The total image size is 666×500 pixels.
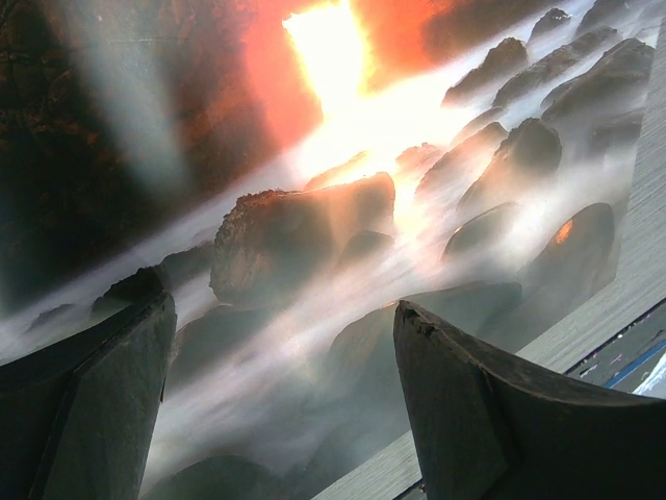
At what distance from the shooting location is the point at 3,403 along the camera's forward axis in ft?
0.187

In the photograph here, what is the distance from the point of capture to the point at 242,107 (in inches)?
5.23

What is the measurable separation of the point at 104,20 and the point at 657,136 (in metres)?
0.278

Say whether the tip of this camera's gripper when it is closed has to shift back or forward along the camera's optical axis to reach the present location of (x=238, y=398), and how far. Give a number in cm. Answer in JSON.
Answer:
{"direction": "forward", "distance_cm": 3.9}

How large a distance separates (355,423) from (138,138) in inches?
7.23

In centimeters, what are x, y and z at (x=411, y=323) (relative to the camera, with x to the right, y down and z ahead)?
(2.1, 2.0, 12.8)

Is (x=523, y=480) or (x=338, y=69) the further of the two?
(x=338, y=69)

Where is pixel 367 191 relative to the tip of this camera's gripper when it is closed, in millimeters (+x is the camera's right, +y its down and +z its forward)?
(30, -41, 23)

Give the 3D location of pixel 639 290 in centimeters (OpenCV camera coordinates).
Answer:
(22.2, 2.9, 34.7)

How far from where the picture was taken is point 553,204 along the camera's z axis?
23.4cm

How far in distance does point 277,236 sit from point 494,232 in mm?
115

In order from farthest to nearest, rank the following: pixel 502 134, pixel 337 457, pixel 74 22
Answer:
pixel 337 457, pixel 502 134, pixel 74 22

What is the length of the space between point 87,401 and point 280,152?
0.306 ft

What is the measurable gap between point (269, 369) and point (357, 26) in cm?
13.4

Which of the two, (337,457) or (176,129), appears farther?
(337,457)

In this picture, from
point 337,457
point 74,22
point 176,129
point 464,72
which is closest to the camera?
point 74,22

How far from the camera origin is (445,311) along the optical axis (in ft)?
0.761

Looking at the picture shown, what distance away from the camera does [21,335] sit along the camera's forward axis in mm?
129

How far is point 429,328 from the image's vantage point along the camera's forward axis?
11.5cm

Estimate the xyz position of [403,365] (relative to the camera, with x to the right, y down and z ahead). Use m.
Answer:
(0.020, 0.034, 0.136)

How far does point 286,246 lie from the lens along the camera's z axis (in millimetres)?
164

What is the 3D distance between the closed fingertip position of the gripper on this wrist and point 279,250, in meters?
0.024

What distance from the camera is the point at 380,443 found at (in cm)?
26.2

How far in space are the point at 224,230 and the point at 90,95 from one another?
2.24 inches

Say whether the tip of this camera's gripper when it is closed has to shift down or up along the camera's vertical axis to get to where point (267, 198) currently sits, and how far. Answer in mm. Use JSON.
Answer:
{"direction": "up", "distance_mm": 36}

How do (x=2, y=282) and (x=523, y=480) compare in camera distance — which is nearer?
(x=523, y=480)

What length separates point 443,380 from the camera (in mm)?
103
